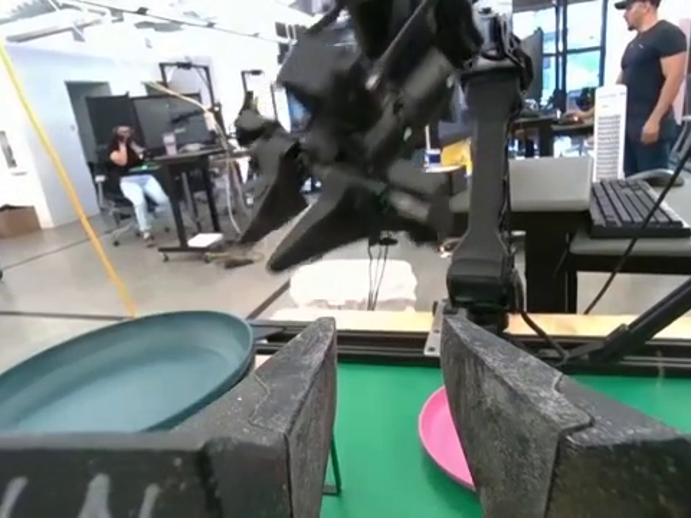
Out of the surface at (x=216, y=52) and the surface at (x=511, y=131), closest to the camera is the surface at (x=511, y=131).
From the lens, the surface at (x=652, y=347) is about 58.2 cm away.
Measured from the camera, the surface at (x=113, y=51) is 520.3 cm away.
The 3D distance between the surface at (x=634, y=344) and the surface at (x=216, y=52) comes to 544.7 cm.
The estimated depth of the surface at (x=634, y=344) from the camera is 55.2 cm.
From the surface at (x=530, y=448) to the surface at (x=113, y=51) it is 622.9 cm.
